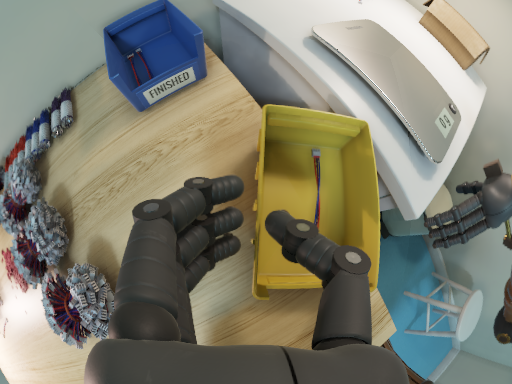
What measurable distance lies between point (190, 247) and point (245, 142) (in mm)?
142

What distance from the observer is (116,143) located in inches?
7.96

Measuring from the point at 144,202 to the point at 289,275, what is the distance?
0.488ft

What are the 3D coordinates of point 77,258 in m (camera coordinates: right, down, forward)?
(-0.224, 0.084, 0.168)

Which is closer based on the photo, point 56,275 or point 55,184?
point 56,275

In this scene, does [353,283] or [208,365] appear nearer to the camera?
[208,365]

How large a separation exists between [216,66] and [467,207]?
41.7 centimetres

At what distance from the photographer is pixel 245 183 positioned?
0.20 meters

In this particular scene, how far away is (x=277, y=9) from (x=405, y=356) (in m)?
1.86

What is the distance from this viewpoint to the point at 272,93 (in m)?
0.31

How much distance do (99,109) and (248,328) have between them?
0.35 metres

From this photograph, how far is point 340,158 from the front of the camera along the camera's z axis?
206 millimetres

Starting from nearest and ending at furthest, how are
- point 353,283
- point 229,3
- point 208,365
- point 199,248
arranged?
point 208,365 < point 353,283 < point 199,248 < point 229,3

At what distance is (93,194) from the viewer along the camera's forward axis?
0.613ft

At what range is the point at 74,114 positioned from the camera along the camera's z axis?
210mm

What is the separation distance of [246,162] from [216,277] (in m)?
0.12

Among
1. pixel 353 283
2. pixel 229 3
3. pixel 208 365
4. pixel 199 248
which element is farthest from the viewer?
pixel 229 3

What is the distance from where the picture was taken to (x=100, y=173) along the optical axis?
0.19 meters

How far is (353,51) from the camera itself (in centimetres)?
17.0

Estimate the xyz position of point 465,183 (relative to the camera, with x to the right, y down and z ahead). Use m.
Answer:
(0.419, -0.017, 0.237)

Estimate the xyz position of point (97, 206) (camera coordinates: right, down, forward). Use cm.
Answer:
(-19.0, 1.7, 18.4)

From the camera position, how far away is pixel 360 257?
87mm

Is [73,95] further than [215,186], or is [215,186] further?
[73,95]
